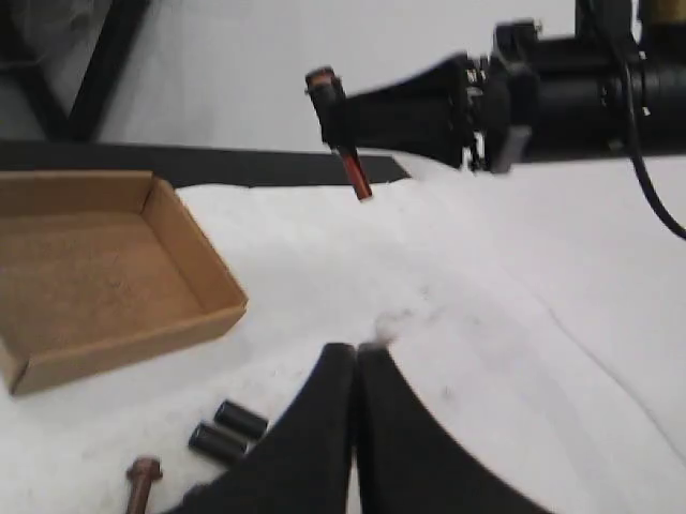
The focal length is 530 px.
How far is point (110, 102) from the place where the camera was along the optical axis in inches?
57.79

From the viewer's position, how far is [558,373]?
2.134 ft

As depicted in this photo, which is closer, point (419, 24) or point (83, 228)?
point (83, 228)

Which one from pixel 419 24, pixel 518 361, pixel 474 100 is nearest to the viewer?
pixel 474 100

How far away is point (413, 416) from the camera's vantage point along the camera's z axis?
85 millimetres

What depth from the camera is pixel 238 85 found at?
109.5 cm

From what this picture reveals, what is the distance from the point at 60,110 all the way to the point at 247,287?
1.40 meters

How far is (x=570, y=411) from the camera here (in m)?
0.61

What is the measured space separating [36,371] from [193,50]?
103.3cm

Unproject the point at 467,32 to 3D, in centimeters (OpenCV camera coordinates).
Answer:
(16.9, -27.4, 72.6)

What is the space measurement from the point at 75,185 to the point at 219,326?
0.512ft

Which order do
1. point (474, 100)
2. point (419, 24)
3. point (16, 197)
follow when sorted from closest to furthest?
point (474, 100) < point (16, 197) < point (419, 24)

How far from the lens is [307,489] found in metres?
0.07

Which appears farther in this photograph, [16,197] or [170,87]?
[170,87]

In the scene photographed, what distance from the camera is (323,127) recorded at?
0.27 meters

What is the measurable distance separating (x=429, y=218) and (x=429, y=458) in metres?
0.72

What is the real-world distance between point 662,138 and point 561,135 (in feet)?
0.17

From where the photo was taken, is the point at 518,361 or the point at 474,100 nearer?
the point at 474,100

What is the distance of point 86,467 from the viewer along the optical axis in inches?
11.76

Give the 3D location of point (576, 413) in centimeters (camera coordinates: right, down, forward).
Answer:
(26.6, 20.7, 61.2)

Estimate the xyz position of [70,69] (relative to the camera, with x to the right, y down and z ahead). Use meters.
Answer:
(-0.773, -0.466, 1.509)

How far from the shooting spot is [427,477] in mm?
68

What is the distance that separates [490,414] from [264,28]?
0.81 metres
